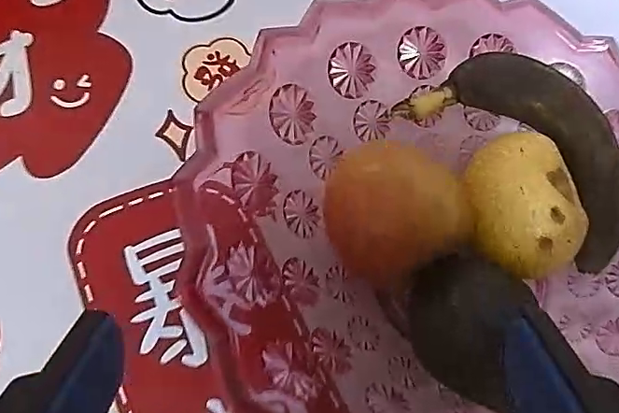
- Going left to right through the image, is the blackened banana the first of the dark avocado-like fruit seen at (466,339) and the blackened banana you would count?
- no
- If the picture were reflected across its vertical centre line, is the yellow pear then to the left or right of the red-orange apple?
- left
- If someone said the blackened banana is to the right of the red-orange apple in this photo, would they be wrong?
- no
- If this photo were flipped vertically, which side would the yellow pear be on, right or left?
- right
